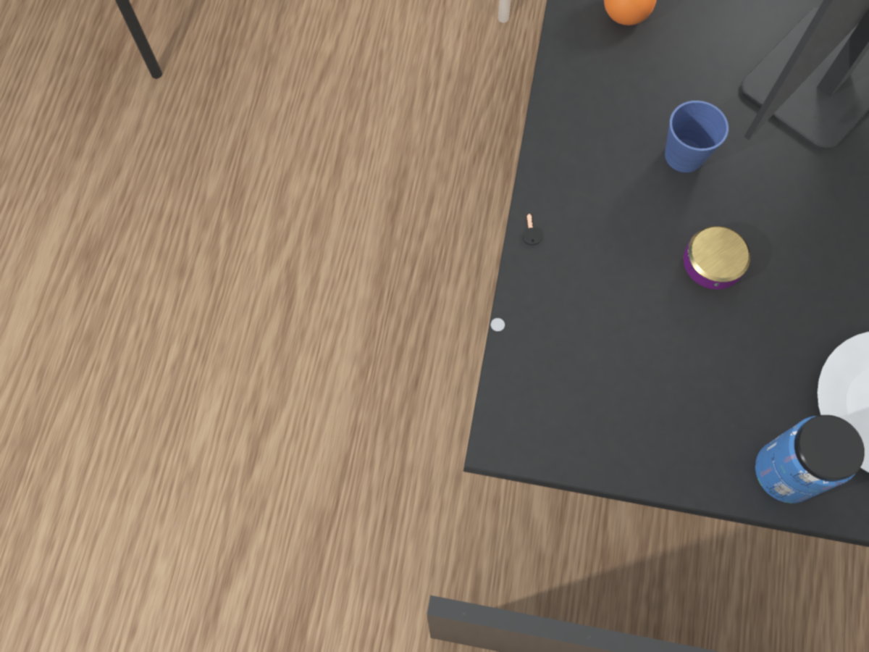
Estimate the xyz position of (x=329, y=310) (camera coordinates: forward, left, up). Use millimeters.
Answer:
(1988, 234, 35)

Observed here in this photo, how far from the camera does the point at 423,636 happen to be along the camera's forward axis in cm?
174.5

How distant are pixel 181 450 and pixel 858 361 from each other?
130.8cm

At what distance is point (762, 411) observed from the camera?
118.3 centimetres

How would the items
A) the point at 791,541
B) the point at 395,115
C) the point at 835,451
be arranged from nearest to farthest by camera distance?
the point at 835,451 → the point at 791,541 → the point at 395,115

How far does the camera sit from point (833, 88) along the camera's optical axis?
132.9 centimetres

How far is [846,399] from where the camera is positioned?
1.185 m

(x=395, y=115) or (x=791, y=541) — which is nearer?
(x=791, y=541)

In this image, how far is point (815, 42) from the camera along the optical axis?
3.366ft

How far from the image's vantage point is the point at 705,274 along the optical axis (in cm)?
121.6

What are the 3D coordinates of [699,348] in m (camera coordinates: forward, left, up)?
(1.214, -0.359, -0.030)

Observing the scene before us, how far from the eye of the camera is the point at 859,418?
3.856ft

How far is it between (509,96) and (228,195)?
718 mm

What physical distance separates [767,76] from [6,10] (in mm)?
1891

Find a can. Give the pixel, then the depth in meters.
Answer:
[716, 257], 1.224 meters

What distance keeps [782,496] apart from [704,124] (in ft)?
1.749

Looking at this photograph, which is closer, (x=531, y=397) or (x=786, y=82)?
(x=786, y=82)

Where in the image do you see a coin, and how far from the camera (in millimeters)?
(497, 324), 1224 millimeters

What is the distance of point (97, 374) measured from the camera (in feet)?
6.350
